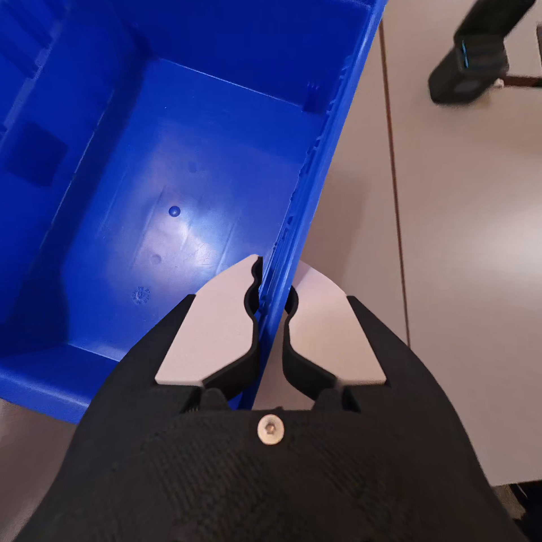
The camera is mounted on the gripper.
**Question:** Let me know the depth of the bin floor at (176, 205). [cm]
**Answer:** 19.6

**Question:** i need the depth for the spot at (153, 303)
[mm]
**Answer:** 190

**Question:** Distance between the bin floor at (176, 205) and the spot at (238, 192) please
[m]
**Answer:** 0.055

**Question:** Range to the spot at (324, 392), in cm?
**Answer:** 6.0

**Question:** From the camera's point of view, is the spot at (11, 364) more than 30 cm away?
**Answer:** no

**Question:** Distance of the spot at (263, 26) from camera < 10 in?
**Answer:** yes

